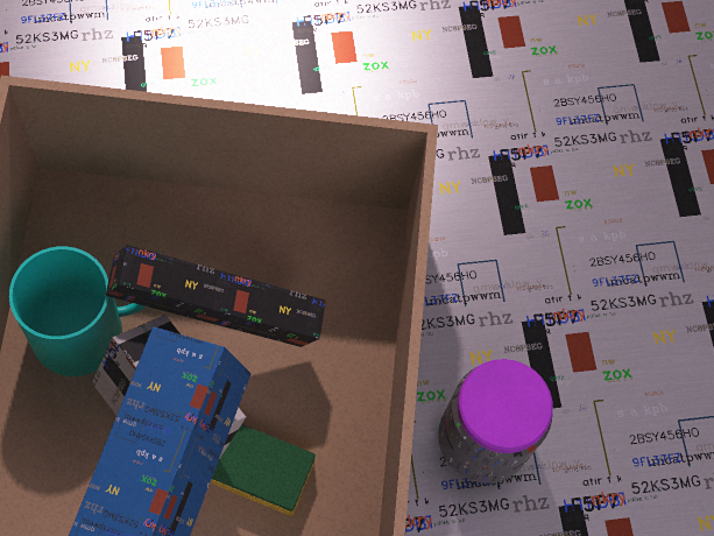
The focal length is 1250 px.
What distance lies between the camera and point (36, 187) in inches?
50.14

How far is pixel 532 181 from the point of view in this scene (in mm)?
1317

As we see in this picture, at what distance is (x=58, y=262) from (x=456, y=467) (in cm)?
41.8

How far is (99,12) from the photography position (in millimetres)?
1360

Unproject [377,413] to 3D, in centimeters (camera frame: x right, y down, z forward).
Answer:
(2.0, 14.0, 120.8)

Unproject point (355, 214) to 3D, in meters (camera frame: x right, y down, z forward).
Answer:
(-0.001, -0.054, 1.286)

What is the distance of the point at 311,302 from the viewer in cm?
115.3

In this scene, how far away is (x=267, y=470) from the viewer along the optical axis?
115.0cm

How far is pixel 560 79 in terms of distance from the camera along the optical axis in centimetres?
136.6

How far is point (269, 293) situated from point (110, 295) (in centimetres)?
14.3

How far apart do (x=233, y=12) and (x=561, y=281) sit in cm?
46.1

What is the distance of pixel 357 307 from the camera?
4.094 ft

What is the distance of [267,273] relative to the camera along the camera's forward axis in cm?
125.5

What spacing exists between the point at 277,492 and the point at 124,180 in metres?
0.367

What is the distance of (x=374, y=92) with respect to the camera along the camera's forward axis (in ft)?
4.413

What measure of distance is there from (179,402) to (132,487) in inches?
3.00

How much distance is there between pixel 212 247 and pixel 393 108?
0.817 feet

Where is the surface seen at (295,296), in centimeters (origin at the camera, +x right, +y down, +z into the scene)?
(-5.7, 2.6, 114.8)
